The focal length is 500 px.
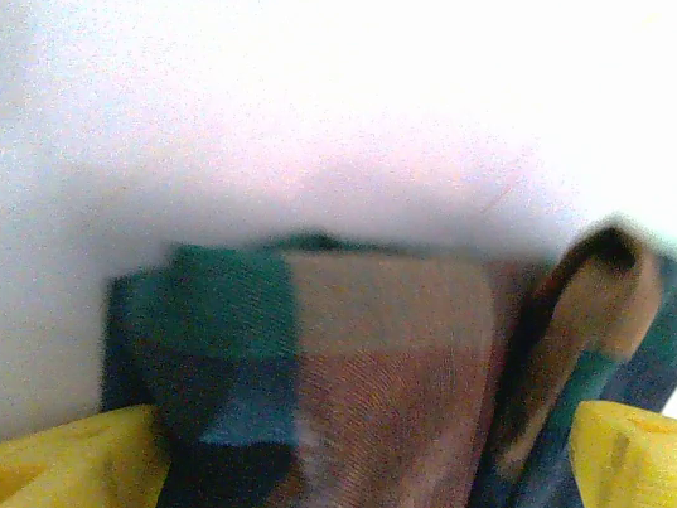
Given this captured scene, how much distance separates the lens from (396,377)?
0.288ft

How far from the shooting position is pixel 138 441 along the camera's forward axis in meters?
0.09

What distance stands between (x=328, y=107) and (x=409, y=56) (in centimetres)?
2.5

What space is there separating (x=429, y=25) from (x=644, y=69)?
0.415 feet

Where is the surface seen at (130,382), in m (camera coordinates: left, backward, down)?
(0.038, -0.091, 0.023)

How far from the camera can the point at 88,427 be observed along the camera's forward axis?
8.3 centimetres

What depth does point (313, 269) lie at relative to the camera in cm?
8.2

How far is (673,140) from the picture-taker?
0.23 metres

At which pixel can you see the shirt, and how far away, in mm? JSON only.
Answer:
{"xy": [372, 359], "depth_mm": 84}

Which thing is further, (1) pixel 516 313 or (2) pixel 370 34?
(1) pixel 516 313

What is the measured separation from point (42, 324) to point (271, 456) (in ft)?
0.14

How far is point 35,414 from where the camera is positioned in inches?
3.30

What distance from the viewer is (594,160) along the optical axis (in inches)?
7.13

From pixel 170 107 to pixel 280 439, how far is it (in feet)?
0.19

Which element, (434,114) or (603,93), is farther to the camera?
(603,93)

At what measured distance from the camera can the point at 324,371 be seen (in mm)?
79

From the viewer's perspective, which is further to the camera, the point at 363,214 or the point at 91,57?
the point at 363,214

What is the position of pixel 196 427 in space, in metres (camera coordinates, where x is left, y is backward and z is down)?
(0.022, -0.078, 0.027)
